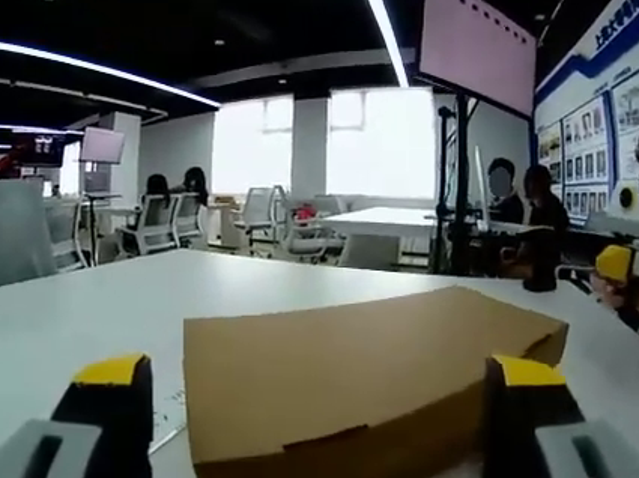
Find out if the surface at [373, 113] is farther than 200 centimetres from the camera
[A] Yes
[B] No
[A]

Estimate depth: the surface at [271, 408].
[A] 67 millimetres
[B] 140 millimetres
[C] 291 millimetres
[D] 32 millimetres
[B]

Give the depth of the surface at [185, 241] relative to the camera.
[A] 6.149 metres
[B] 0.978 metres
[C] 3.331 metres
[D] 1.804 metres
[C]

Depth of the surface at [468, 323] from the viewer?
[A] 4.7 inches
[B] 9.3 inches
[B]

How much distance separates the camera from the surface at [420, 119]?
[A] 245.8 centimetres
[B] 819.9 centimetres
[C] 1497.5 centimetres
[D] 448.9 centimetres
[D]

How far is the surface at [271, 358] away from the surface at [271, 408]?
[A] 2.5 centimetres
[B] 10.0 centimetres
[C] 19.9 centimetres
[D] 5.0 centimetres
[D]

